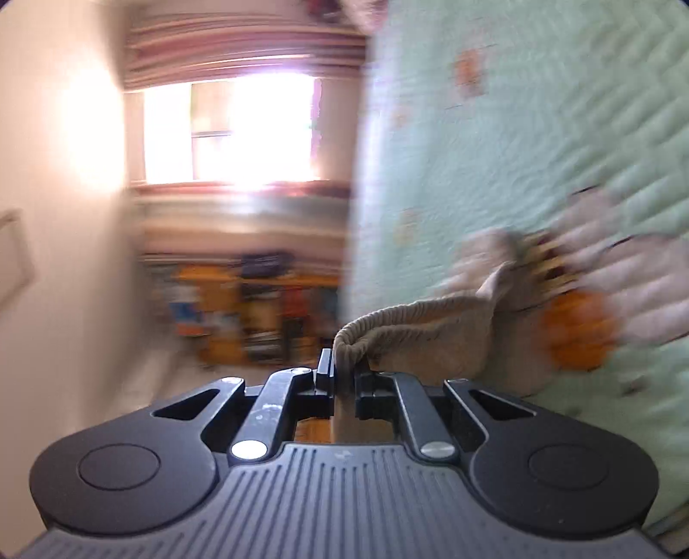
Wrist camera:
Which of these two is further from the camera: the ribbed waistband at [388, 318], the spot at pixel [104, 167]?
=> The spot at pixel [104, 167]
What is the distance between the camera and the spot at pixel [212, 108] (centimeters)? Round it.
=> 238 centimeters
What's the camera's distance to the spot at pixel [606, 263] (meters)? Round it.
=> 0.13 meters
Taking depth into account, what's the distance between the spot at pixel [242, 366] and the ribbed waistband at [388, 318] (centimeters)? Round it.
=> 315 centimeters
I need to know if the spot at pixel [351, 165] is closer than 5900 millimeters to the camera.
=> Yep
